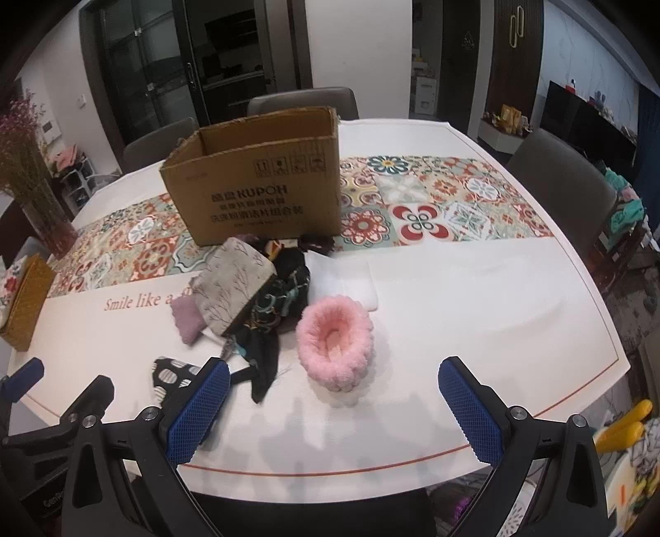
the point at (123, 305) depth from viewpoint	31 cm
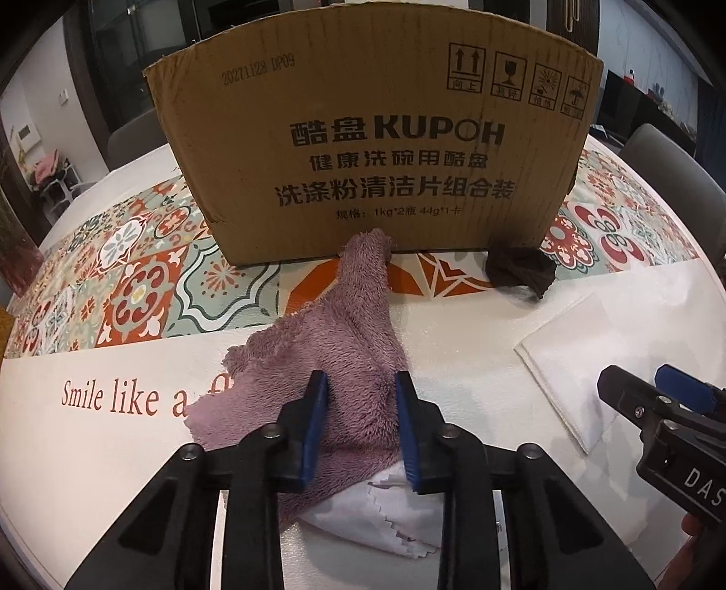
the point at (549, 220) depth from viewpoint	15 cm
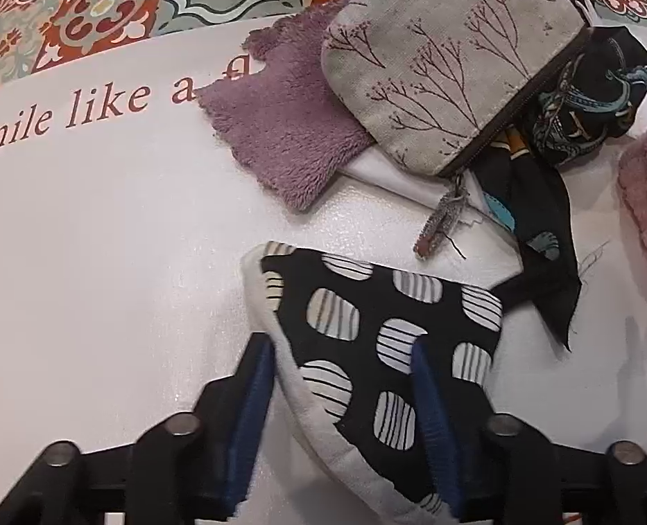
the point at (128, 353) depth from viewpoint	16 cm
